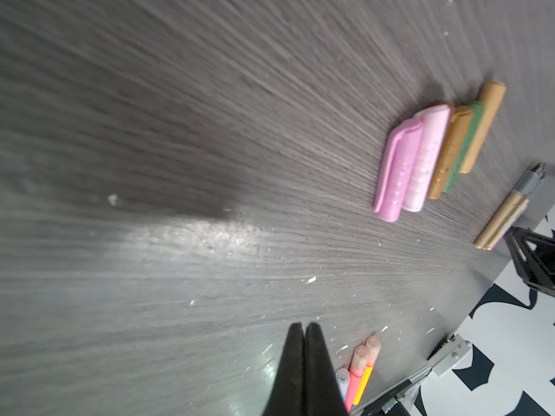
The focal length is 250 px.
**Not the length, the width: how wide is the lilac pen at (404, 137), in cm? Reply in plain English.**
That'd be about 1.7 cm.

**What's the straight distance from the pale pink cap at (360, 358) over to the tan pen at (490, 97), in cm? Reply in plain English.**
I get 25.7 cm.

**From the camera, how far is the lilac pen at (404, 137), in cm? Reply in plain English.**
Looks like 12.8 cm.

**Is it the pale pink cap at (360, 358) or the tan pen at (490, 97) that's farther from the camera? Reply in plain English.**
That would be the pale pink cap.

